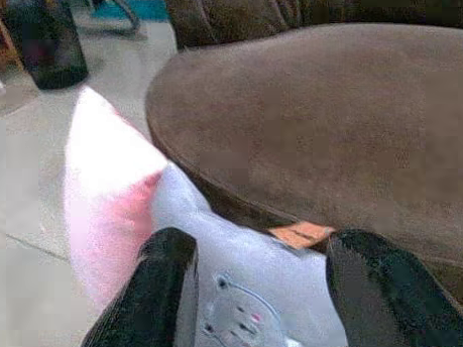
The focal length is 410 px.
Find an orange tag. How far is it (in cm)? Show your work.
Position in the image: (301, 235)
Opposite edges: (280, 240), (333, 228)
Size in the image = √((333 - 280)² + (240 - 228)²) = 54 px
Real size ≈ 5.0 cm
Distance = focal length × real size / size in the image = 410 × 5.0 / 54 = 38.0 cm
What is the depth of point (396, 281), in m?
0.070
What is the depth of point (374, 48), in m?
0.552
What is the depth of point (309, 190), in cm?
38.6
